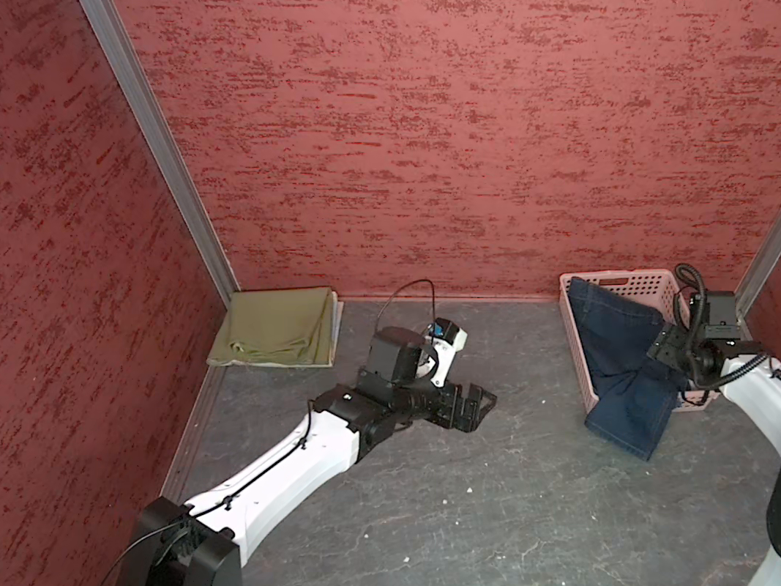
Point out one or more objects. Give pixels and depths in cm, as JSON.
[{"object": "olive green skirt", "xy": [283, 327], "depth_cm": 110.4}, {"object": "floral pastel skirt", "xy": [337, 308], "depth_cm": 121.4}]
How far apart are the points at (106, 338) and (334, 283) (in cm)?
50.3
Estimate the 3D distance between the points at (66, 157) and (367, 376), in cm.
54.8
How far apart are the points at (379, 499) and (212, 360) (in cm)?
45.9
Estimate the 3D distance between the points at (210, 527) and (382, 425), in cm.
21.9
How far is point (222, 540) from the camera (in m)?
0.43
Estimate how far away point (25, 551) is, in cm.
67.4
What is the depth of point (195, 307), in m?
1.11
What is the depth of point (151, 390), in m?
0.95
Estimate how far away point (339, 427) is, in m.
0.58
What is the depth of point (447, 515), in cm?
91.2
